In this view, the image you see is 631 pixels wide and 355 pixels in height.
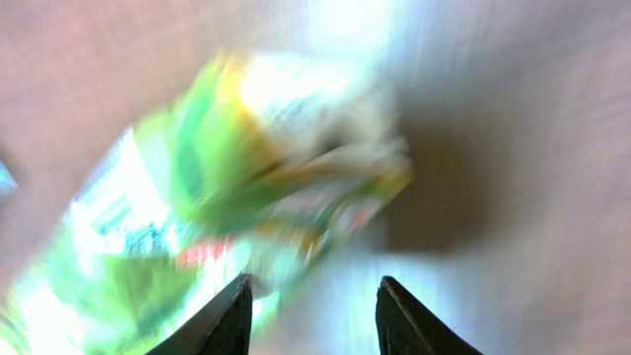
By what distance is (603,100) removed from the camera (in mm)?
89

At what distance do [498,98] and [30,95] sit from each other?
0.557 ft

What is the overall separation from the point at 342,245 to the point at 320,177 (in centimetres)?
2.7

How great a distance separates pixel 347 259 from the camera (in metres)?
0.115

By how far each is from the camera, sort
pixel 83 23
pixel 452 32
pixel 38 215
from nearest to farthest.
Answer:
1. pixel 452 32
2. pixel 83 23
3. pixel 38 215

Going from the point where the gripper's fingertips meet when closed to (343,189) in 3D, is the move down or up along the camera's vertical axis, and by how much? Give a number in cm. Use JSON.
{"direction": "up", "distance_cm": 3.0}

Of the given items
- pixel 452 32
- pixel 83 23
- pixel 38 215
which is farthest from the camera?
pixel 38 215

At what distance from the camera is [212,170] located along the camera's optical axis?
0.104m

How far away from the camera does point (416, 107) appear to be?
0.326ft

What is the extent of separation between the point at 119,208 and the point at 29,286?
7.3 centimetres

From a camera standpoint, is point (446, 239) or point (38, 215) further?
point (38, 215)

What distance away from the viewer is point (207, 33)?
4.18 inches

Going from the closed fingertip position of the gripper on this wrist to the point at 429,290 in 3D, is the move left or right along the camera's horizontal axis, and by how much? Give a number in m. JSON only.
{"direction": "right", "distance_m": 0.041}

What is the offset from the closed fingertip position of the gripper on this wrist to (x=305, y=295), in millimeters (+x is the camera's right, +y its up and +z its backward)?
(-3, -11, -28)

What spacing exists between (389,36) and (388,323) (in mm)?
81

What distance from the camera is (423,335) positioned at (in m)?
0.060

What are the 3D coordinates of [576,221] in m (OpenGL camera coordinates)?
(0.082, -0.014, -0.098)

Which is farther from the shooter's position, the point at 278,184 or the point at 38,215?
the point at 38,215

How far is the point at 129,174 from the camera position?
114 mm

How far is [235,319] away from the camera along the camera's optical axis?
0.078 meters

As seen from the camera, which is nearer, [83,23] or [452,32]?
[452,32]

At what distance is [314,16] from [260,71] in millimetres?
24

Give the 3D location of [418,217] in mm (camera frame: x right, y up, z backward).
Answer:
(36, -14, -107)

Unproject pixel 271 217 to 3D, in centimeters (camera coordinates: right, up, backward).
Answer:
(-1.4, -1.4, -10.7)

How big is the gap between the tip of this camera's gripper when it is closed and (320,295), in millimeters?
28

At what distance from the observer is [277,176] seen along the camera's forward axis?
103 mm
